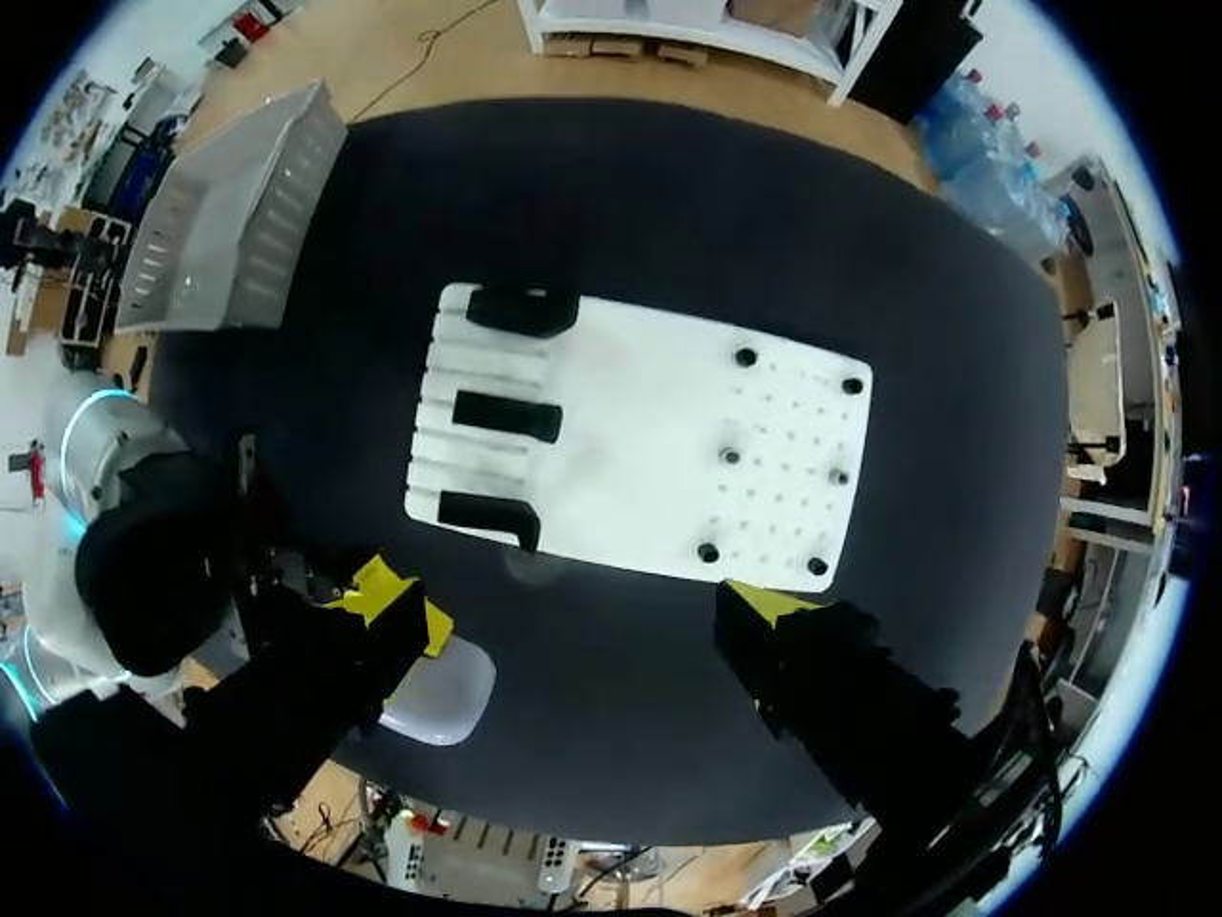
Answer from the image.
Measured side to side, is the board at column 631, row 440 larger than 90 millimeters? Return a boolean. true
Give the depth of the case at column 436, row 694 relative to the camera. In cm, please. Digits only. 9.9
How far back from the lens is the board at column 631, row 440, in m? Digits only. 0.238
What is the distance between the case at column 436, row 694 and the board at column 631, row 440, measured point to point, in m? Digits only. 0.175
